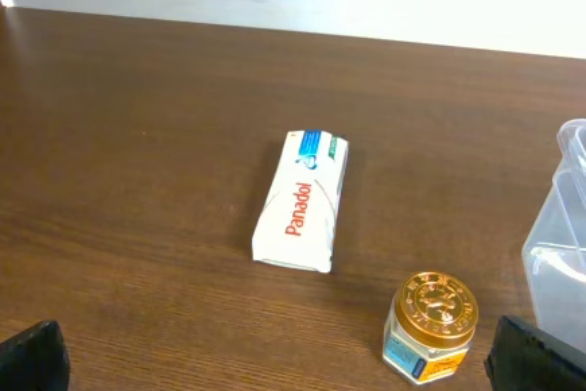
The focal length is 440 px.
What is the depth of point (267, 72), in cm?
50.2
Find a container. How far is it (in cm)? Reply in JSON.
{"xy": [430, 328], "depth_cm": 20.6}
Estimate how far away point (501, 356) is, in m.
0.091
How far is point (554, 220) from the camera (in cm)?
26.3
